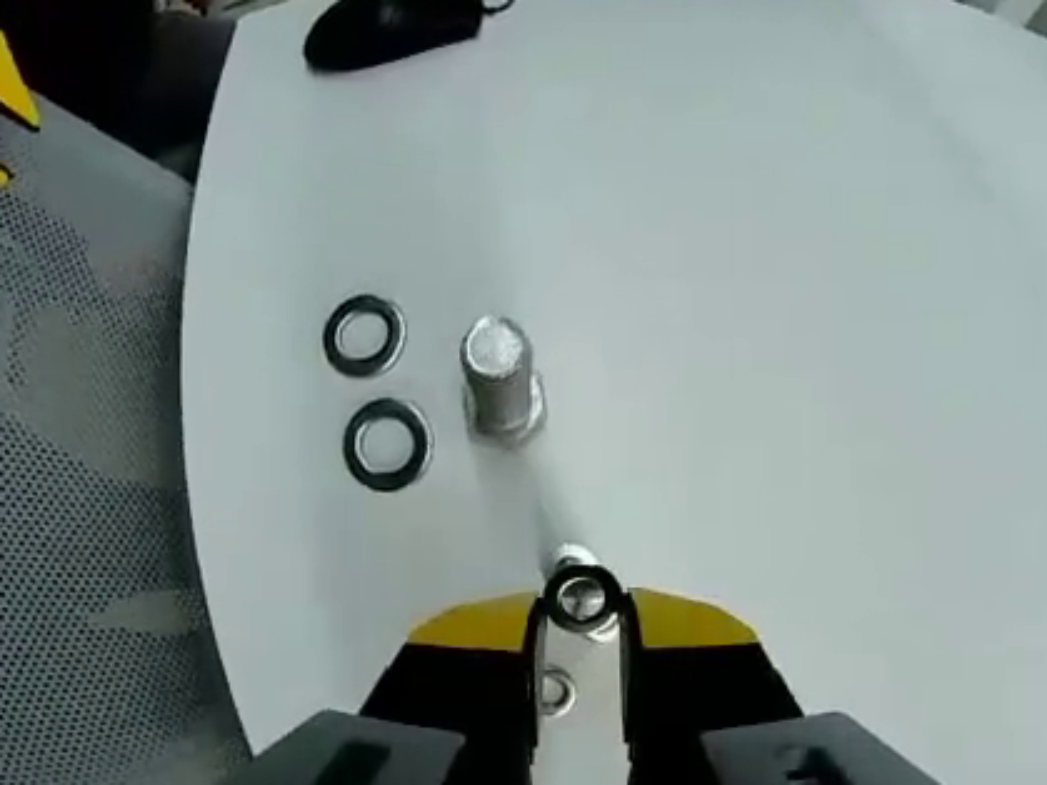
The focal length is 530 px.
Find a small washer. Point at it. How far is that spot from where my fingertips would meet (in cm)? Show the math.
Where the fingertips would meet: pixel (602, 580), depth ≈ 12.8 cm
Small washer: pixel (386, 408), depth ≈ 19.6 cm
Forward = object depth - fingertip depth = 19.6 - 12.8 = 6.8 cm
Right of the fingertips ≈ -7.8 cm
Down from the fingertips ≈ -3.8 cm
Total distance = sqrt(forward^2 + right^2 + down^2) = sqrt(6.8^2 + (-7.8)^2 + (-3.8)^2) = 11.0 cm
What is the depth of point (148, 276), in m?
0.207
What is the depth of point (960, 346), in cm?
22.3
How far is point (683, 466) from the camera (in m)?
0.196
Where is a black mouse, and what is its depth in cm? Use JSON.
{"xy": [391, 21], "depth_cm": 24.8}
